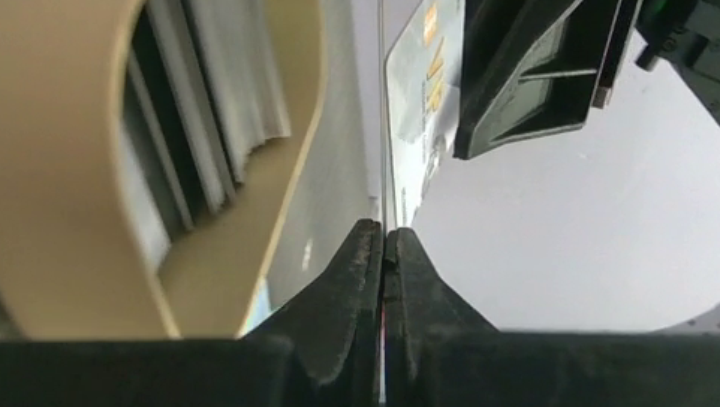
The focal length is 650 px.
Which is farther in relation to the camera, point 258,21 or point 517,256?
point 517,256

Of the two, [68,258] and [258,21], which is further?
[258,21]

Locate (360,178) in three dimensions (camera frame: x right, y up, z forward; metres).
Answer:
(0.001, 0.027, 0.677)

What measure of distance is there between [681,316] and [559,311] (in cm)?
15.5

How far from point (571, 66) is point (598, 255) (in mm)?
607

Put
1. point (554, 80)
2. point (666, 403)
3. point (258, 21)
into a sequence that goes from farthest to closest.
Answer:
point (554, 80) → point (258, 21) → point (666, 403)

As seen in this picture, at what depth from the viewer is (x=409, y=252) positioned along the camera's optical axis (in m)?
0.12

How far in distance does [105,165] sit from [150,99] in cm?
7.2

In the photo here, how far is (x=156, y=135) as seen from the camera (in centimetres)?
19.0

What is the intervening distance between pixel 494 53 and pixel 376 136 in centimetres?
51.1

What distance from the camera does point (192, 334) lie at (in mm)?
182

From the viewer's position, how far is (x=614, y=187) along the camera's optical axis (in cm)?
74.4

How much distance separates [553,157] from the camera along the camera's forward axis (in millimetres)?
735

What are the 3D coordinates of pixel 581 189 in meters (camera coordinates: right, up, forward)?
(0.262, 0.017, 0.751)

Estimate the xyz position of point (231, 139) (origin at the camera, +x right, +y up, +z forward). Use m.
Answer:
(-0.043, 0.022, 0.222)

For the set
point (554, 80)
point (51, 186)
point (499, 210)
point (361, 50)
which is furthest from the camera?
point (499, 210)

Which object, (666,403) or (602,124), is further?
(602,124)

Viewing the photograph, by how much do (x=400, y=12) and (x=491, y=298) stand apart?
40.5 cm

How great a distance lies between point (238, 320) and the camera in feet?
0.61

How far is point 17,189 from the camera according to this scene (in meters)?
0.12

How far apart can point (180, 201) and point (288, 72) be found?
0.10 m

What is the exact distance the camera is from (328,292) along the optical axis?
3.98 inches

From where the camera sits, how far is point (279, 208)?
0.738ft
